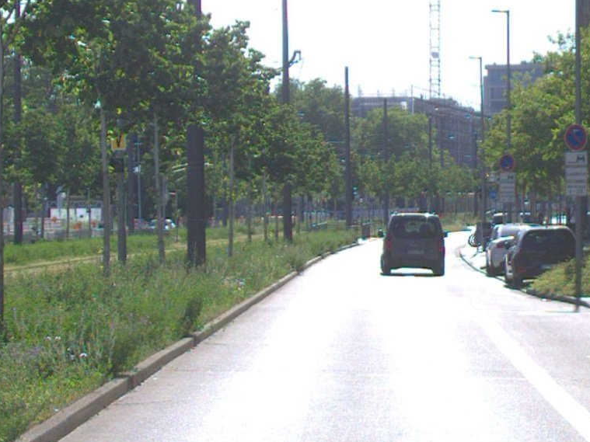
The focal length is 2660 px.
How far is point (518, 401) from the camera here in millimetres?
23289

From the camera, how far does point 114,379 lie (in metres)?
22.5

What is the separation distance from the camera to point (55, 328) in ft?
82.7

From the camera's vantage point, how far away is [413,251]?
77.4 m

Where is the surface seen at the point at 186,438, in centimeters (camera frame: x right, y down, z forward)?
(-77, 154, 1900)

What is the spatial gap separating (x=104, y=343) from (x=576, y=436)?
593 centimetres

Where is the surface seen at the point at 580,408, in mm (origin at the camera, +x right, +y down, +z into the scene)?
(2434, 1596, 22664)

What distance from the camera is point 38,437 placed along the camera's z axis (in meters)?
16.5

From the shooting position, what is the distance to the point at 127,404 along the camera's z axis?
21649 millimetres

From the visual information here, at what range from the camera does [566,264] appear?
208 feet

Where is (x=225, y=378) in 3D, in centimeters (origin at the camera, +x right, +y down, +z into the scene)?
(-67, 151, 2569)

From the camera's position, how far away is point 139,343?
24.3m

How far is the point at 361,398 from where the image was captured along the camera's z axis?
23404 mm
